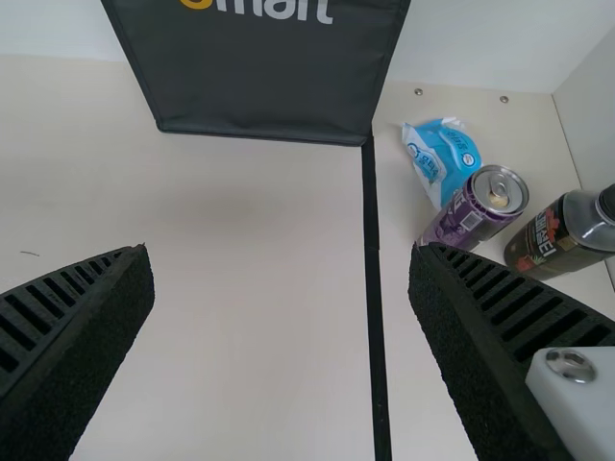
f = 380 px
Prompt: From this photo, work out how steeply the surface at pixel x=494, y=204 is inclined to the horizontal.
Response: About 8 degrees

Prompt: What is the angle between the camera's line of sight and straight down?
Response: About 25 degrees

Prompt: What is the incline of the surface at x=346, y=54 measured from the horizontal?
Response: About 88 degrees

